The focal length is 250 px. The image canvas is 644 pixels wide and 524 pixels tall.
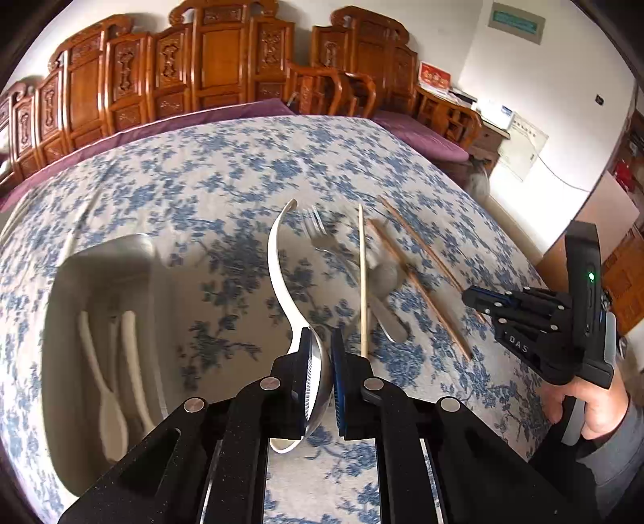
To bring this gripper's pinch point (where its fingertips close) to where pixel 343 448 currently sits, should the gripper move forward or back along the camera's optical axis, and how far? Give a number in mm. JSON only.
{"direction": "forward", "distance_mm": 20}

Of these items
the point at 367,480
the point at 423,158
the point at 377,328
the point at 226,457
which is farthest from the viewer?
the point at 423,158

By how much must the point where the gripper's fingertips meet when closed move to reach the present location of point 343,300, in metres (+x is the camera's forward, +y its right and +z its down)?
(0.101, 0.021, -0.011)

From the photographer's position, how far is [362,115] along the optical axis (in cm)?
72.4

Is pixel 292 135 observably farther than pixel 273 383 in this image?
Yes

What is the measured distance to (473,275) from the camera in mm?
286

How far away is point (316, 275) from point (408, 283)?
101 millimetres

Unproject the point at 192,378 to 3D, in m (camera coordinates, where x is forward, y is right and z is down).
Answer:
(0.163, -0.101, 0.081)

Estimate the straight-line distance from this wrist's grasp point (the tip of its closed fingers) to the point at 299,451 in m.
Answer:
0.094

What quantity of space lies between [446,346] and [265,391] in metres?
0.202

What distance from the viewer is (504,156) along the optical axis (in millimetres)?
1241

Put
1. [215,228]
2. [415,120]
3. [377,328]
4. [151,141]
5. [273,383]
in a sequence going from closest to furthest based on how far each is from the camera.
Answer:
[273,383]
[377,328]
[215,228]
[151,141]
[415,120]

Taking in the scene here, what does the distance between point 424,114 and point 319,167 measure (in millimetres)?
1287

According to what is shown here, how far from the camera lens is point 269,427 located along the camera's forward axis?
67mm

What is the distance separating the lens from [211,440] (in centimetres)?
6.0

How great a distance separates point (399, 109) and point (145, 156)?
1.439m

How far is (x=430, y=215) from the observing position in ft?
1.153

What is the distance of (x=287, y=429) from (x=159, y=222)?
29.0 centimetres

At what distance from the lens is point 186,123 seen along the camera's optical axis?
0.727m

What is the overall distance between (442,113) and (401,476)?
60.20 inches

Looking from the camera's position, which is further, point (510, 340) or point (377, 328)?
point (377, 328)

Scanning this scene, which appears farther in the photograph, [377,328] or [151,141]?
[151,141]

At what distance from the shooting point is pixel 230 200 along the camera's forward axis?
11.67 inches

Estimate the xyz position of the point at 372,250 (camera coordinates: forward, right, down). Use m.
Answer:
(0.280, 0.058, -0.028)

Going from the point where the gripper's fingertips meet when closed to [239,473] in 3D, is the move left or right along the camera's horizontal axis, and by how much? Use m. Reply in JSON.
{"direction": "left", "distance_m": 0.020}

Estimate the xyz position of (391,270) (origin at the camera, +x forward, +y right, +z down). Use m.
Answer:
(0.265, 0.076, -0.004)

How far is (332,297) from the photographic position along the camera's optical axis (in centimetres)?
23.2
